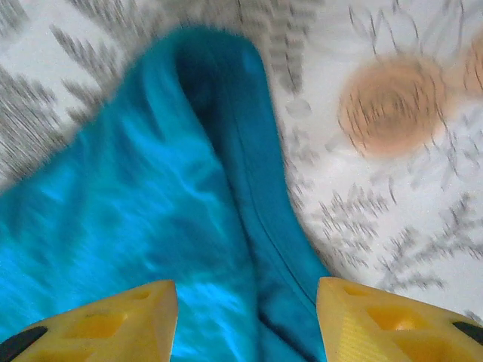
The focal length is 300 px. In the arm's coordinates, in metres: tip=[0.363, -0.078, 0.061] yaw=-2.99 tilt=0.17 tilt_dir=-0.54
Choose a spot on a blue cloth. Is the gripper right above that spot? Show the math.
Blue cloth: at (168, 188)
Going straight down, the gripper lands at: (258, 225)
Offset right in the picture ~ -0.038 m
Offset up in the picture ~ 0.020 m
Picture right, in the arm's axes = (cos(yaw), sin(yaw)) = (cos(-2.99), sin(-2.99)) = (-0.989, -0.151)
Picture up, in the arm's axes = (-sin(yaw), cos(yaw)) = (0.151, -0.989)
Move = offset right * picture right + offset up * picture up = -0.038 * (-0.989, -0.151) + 0.020 * (0.151, -0.989) = (0.041, -0.014) m
Goal = tip + move = (0.363, -0.078) + (0.041, -0.014) = (0.404, -0.092) m
Length of the move = sqrt(0.041**2 + (-0.014)**2) = 0.043 m
Lined up (within 0.02 m)? 0.043 >= 0.02, so no
